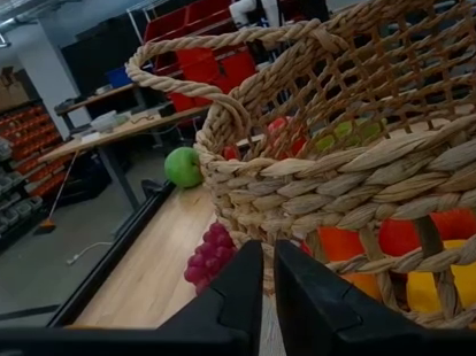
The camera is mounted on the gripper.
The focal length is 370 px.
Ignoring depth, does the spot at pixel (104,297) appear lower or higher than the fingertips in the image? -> lower
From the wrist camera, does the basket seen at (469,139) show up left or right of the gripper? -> right
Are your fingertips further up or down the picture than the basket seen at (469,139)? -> down
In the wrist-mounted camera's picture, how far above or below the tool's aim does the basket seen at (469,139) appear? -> 3.3 centimetres up
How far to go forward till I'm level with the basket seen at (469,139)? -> 1.3 centimetres
